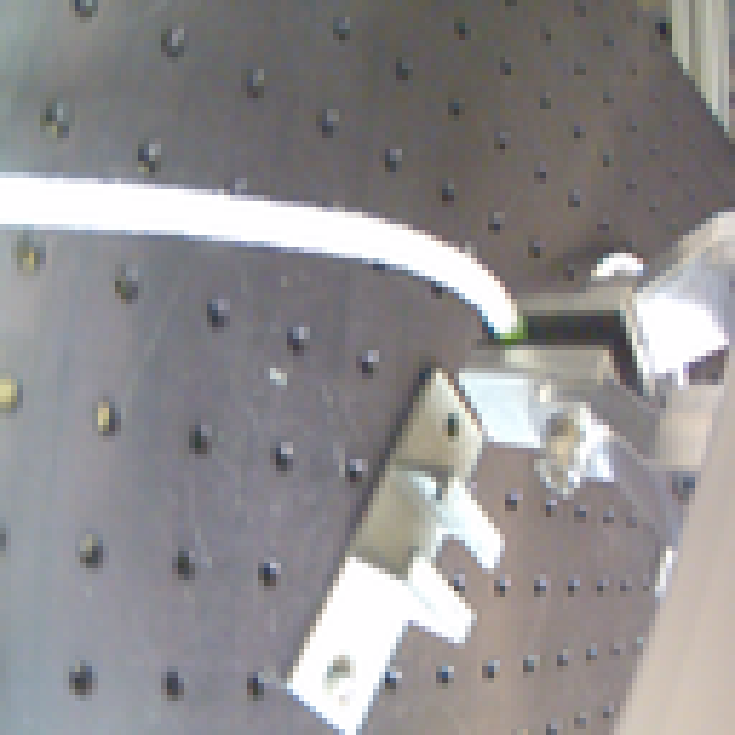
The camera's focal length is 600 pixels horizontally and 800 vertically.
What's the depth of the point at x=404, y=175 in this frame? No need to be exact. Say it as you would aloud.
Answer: seven inches
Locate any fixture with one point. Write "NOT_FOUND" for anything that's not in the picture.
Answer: x=427, y=531
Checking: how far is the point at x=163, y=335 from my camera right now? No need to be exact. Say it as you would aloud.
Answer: six inches
